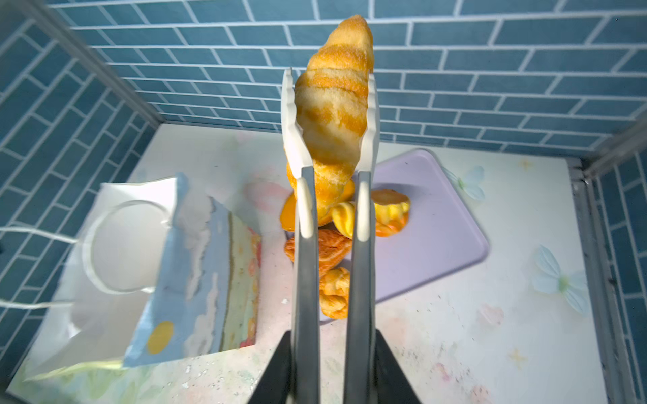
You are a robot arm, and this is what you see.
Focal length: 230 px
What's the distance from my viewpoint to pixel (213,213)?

Pixel (213,213) is at a depth of 35.1 centimeters.

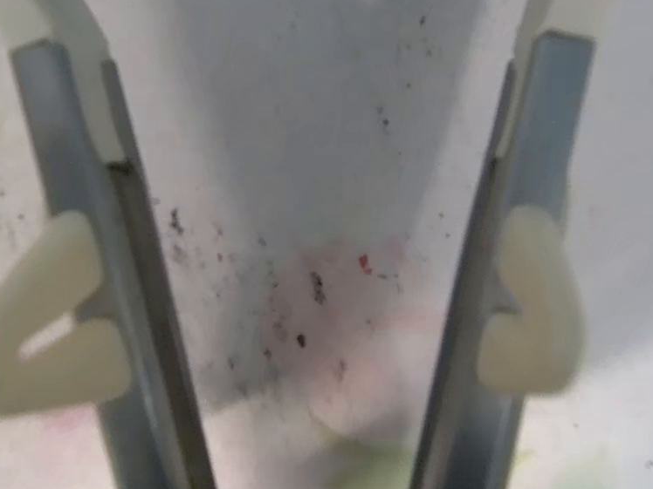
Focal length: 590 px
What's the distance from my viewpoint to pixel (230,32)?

Pixel (230,32) is at a depth of 9.6 centimeters.

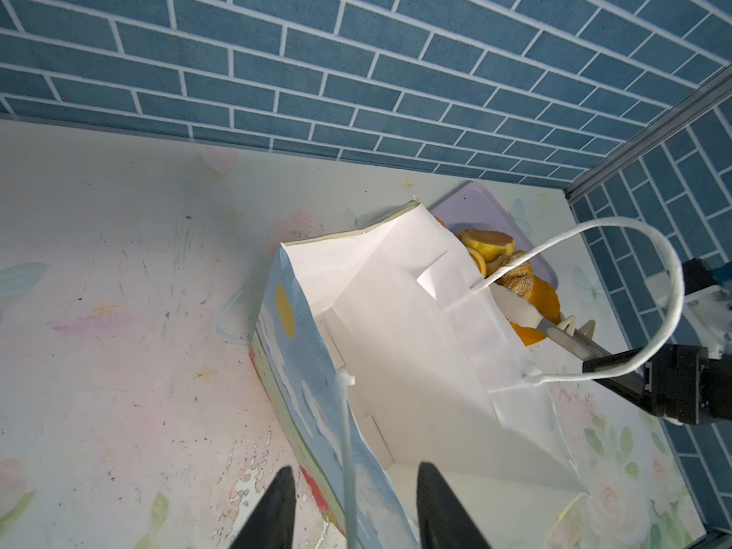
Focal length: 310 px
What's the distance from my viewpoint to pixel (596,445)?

Pixel (596,445) is at a depth of 53.1 centimeters.

